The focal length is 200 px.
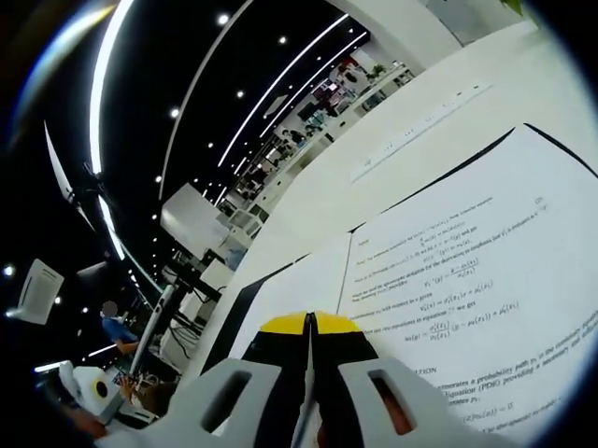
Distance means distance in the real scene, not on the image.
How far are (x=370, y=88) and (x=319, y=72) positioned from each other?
109.21 inches

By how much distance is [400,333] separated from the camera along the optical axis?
0.266 ft

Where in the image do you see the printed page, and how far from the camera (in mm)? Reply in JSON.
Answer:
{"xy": [466, 288], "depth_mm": 66}

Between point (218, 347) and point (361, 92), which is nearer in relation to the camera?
point (218, 347)

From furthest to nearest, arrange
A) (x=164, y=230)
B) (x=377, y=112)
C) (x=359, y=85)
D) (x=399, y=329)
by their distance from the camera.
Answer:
(x=164, y=230), (x=359, y=85), (x=377, y=112), (x=399, y=329)

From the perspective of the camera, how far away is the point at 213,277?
1.813 meters

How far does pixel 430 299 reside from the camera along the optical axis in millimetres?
81

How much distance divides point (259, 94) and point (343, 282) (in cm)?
535.8

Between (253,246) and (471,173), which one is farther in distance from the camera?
(253,246)

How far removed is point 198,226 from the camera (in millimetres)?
3996

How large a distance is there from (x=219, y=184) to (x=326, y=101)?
12.260 feet

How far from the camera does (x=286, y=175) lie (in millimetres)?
2558

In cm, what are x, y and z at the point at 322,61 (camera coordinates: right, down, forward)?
(52.6, -533.8, 459.4)

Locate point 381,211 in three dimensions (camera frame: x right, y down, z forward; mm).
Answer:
(76, -18, 189)

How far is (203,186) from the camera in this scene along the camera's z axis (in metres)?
5.035

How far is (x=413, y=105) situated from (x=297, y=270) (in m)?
0.418

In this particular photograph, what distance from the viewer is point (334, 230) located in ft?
0.807

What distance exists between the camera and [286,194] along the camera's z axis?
847mm
